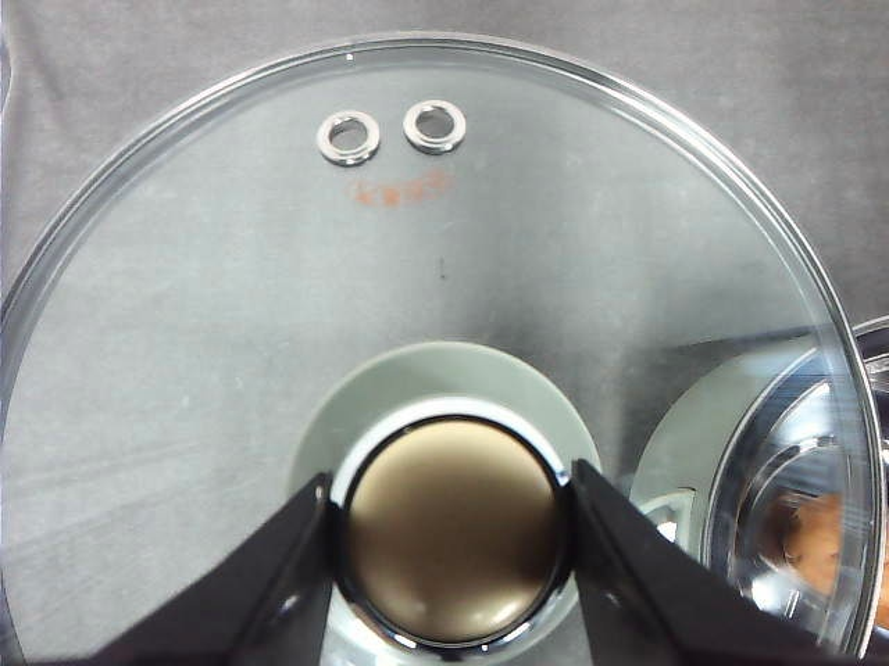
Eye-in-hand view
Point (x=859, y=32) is 0.0 cm above the tabletop.
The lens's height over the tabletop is 42.0 cm.
